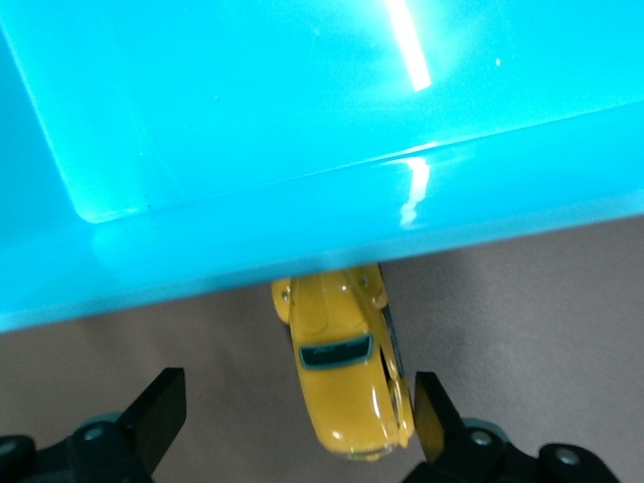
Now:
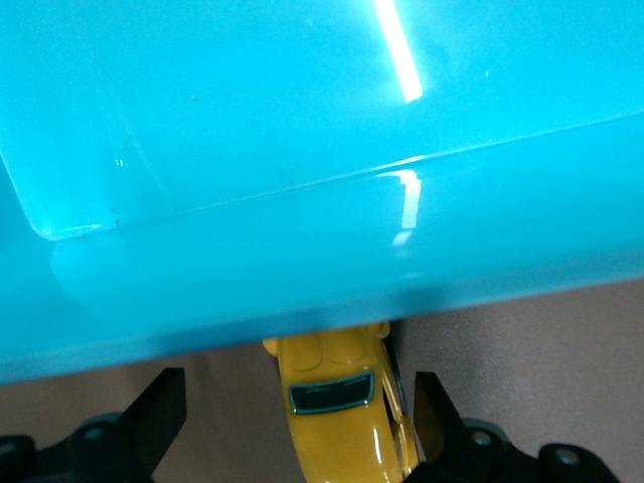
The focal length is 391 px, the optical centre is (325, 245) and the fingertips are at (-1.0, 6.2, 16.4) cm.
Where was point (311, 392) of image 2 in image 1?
[319, 352]
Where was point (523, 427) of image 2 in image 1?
[507, 389]
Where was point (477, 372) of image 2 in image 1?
[466, 340]
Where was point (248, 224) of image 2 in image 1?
[264, 209]
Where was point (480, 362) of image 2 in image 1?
[468, 331]
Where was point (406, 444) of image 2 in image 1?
[401, 400]
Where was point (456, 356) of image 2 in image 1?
[447, 326]
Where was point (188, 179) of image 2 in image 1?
[211, 170]
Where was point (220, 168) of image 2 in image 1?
[239, 160]
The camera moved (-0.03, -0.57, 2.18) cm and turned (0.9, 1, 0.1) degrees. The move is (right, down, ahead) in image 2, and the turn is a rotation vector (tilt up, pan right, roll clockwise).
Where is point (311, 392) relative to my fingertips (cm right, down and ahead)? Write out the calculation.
In image 1: (319, 352)
Lens distortion: small
Without the rotation = (319, 352) rotated by (-0.9, -1, -0.1) degrees = (312, 359)
Parallax in y = 359 - 392 = -33 px
Pixels from centre = 359 - 245 = 114 px
Depth = (focal length * move down - pixels from centre * move ahead) / parallax = (391 * (-0.57) - 114 * 2.18) / (-33) = (-222.87 - 248.52) / (-33) = -471.39 / (-33) = 14.3 cm
Right of the camera = (x - centre x) * depth / focal length = (311 - 325) * 14.3 / 391 = -0.5 cm
Down from the camera = (y - centre y) * depth / focal length = (392 - 245) * 14.3 / 391 = 5.4 cm
From the fingertips = (right, down, depth) - fingertips = (-0.5, 5.4, 14.3) - (-1.0, 6.2, 16.4) = (0.5, -0.8, -2.1) cm
Would the fingertips close on that exact spot? maybe
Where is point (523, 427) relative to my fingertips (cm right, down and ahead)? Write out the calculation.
In image 1: (507, 389)
Lens distortion: small
Without the rotation = (507, 389) rotated by (-0.9, -1, -0.1) degrees = (500, 395)
Parallax in y = 395 - 427 = -32 px
Pixels from centre = 395 - 245 = 150 px
Depth = (focal length * move down - pixels from centre * move ahead) / parallax = (391 * (-0.57) - 150 * 2.18) / (-32) = (-222.87 - 327) / (-32) = -549.87 / (-32) = 17.2 cm
Right of the camera = (x - centre x) * depth / focal length = (523 - 325) * 17.2 / 391 = 8.7 cm
Down from the camera = (y - centre y) * depth / focal length = (427 - 245) * 17.2 / 391 = 8.0 cm
From the fingertips = (right, down, depth) - fingertips = (8.7, 8.0, 17.2) - (-1.0, 6.2, 16.4) = (9.7, 1.8, 0.8) cm
Would the fingertips close on that exact spot? no
